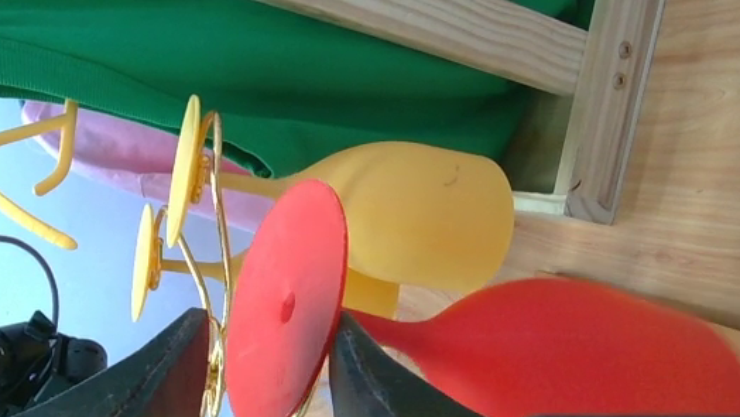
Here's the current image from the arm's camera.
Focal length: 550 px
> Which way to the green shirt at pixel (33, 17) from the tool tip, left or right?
left
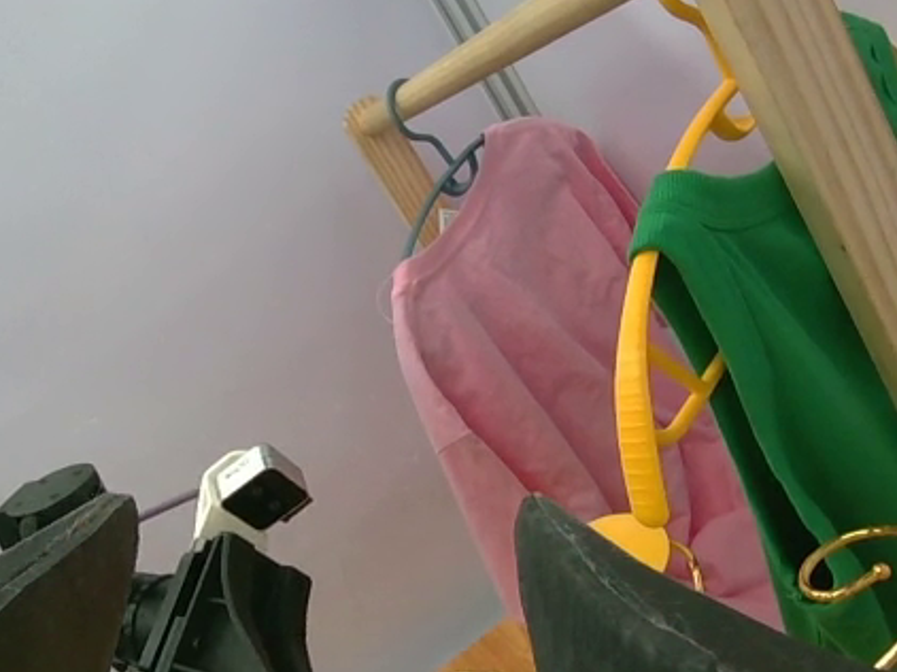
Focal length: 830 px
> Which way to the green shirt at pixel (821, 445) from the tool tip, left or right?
right
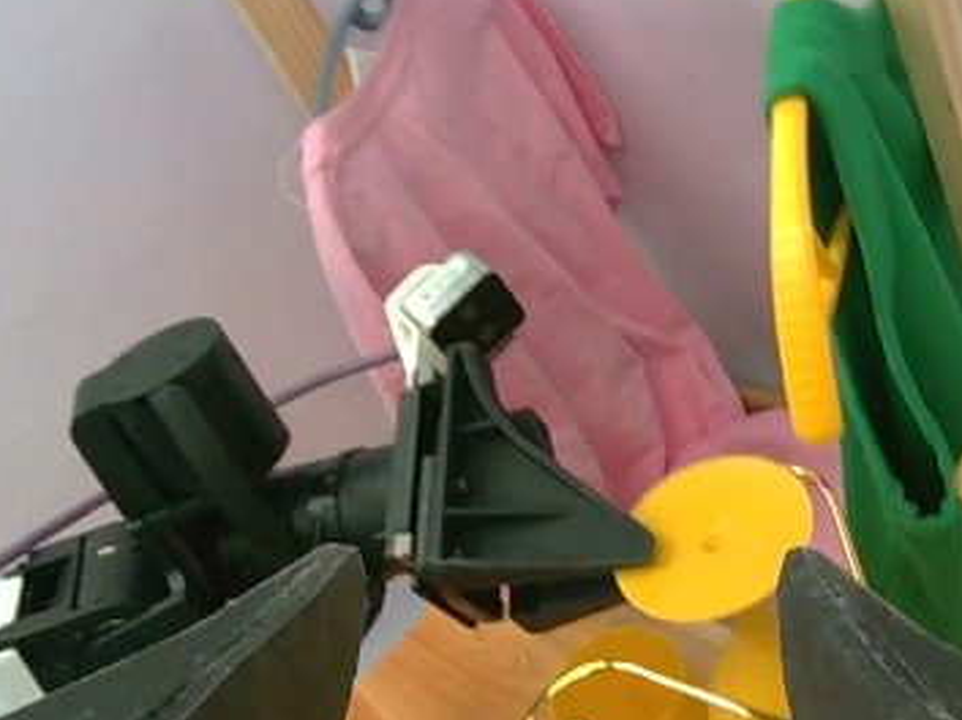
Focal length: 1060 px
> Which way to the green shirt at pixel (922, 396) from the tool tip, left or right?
right
